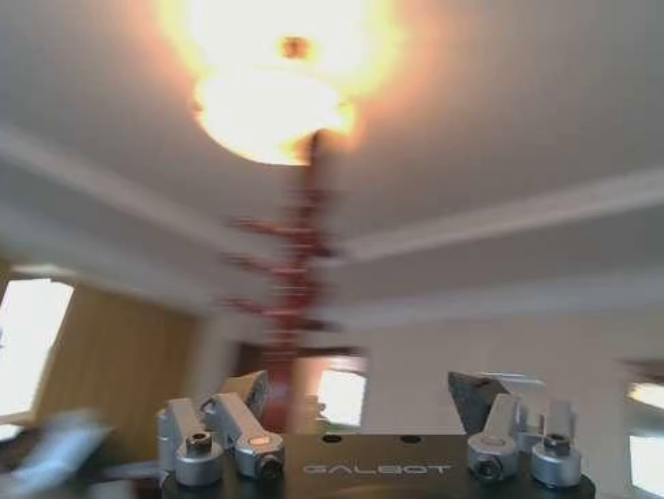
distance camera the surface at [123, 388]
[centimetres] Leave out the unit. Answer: 500.0
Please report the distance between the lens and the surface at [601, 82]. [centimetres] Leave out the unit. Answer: 205.2
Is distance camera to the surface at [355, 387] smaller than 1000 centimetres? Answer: Yes
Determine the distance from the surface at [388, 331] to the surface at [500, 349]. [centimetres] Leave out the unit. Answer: 106.3
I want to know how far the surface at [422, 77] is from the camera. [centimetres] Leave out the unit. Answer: 215.4
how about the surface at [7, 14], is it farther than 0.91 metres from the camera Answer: Yes
